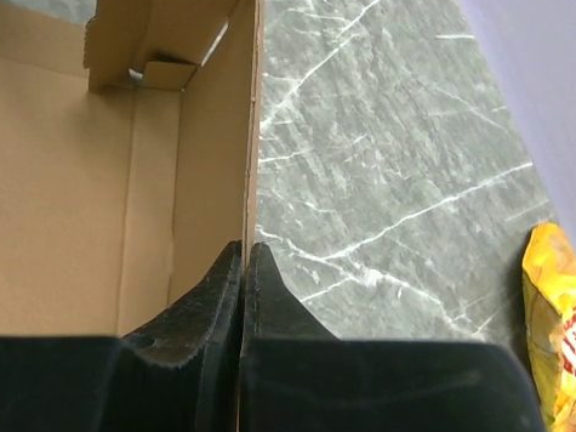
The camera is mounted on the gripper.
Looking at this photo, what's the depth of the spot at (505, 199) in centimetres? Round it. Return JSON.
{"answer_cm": 48}
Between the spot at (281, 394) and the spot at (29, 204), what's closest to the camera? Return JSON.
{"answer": "spot at (281, 394)"}
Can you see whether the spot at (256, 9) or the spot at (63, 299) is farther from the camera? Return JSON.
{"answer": "spot at (63, 299)"}
